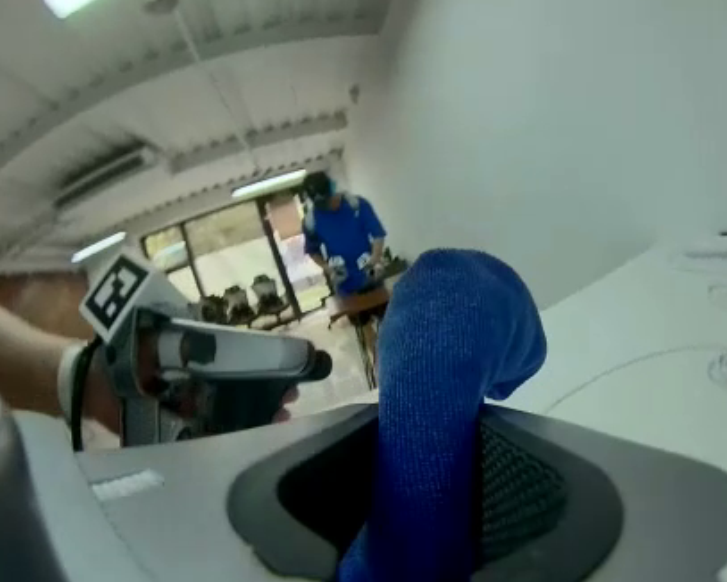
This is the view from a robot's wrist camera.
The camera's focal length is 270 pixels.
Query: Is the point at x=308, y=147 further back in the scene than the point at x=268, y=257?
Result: No
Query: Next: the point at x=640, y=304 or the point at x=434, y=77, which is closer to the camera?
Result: The point at x=640, y=304
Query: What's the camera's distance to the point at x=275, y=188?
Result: About 15.2 feet
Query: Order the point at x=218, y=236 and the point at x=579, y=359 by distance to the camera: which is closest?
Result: The point at x=579, y=359
